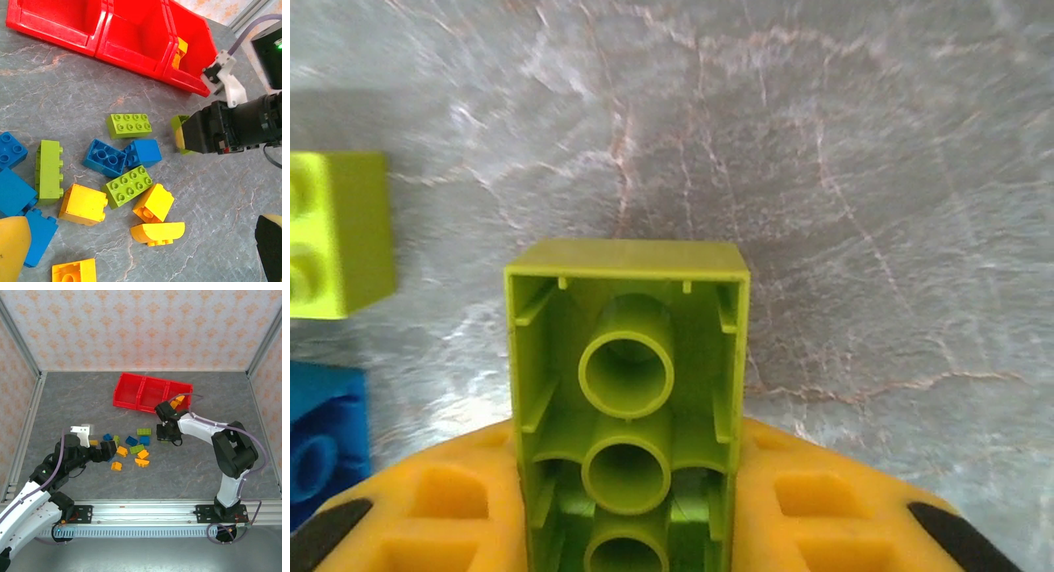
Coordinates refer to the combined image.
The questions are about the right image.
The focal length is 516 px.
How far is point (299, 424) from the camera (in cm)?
11.0
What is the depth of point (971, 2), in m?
0.090
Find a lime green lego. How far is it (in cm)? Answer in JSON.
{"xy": [627, 336], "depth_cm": 6.7}
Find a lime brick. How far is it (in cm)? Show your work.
Pixel: (297, 230)
Endpoints: (304, 153), (304, 316)
Span in the image = 316 - 153 = 163 px
Actual span ≈ 3.1 cm
Depth = focal length * actual span / span in the image = 516 * 3.1 / 163 = 9.8 cm
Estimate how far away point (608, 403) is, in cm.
7.0
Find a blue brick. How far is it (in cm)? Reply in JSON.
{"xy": [290, 454], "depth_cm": 10.2}
